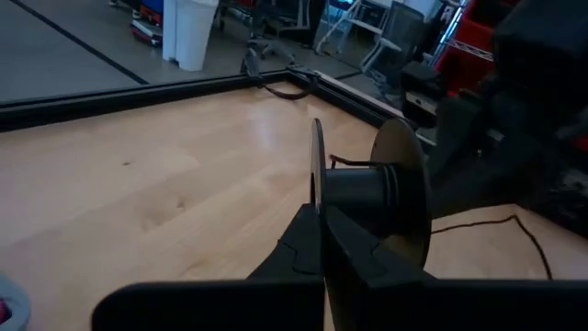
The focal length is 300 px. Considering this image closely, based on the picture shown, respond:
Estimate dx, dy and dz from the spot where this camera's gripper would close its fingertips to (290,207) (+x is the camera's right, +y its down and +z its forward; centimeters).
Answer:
(-1.5, 2.1, 19.3)

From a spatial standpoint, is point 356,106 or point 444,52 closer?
point 356,106

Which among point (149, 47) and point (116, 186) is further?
point (149, 47)

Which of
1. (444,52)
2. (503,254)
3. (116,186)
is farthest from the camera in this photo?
(444,52)

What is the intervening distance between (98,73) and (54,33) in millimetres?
757

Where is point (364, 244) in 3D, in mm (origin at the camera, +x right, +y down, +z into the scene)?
(17, 19, 74)

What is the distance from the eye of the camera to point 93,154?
275 millimetres

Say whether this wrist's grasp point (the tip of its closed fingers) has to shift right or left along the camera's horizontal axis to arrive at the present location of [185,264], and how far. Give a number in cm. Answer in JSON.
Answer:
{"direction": "left", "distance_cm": 9.0}

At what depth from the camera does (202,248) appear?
0.230 m

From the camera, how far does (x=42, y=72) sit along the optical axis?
1818mm

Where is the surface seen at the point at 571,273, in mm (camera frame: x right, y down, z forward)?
(342, 131, 365)

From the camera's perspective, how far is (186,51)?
2.462 meters

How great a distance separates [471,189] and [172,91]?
36.8cm

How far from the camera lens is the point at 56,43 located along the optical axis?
219.7cm

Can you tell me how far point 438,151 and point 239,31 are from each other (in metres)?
4.447

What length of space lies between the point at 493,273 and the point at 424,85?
225mm

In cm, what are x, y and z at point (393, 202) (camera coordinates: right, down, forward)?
(4.3, 1.5, 13.1)

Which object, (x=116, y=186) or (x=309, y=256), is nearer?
(x=309, y=256)

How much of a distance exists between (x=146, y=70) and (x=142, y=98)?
2.286 m

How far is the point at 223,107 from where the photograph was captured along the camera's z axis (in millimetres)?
439

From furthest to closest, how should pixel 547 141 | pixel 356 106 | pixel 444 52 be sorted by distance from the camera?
pixel 444 52 > pixel 356 106 > pixel 547 141

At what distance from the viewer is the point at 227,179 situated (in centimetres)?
30.6

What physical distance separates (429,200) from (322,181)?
0.043 meters

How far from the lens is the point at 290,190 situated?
12.79 inches

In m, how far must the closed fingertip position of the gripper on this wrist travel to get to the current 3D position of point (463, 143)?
0.144

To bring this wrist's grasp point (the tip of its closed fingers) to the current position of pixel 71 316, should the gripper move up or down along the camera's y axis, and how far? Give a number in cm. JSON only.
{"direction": "down", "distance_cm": 6.5}

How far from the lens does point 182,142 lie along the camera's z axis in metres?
0.335
